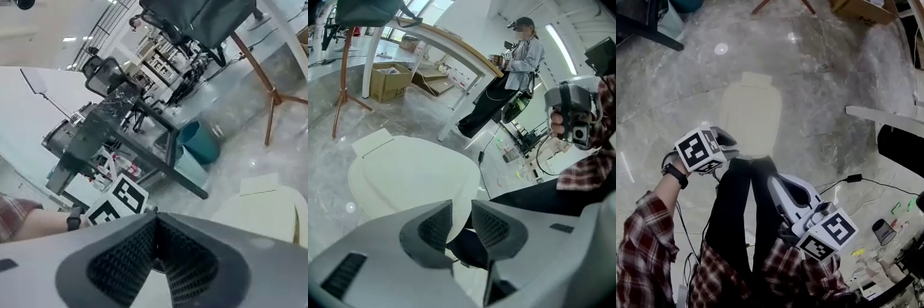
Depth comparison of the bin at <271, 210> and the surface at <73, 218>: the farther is the bin at <271, 210>.
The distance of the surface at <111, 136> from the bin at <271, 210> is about 71.7 centimetres.
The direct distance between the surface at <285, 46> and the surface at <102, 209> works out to 131.2 centimetres.
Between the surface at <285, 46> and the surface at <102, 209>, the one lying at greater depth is the surface at <285, 46>.
